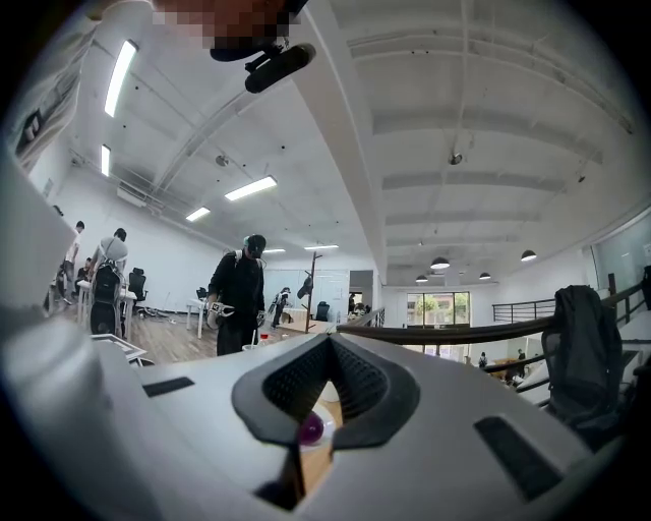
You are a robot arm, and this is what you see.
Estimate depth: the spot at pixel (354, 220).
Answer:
The depth is 4475 mm.
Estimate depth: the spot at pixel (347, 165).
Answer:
The depth is 1011 mm.
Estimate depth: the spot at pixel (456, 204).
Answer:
The depth is 3016 mm.
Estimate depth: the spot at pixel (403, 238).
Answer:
The depth is 4801 mm.
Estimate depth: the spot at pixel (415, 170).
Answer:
The depth is 2467 mm.
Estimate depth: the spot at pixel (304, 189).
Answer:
The depth is 3398 mm.
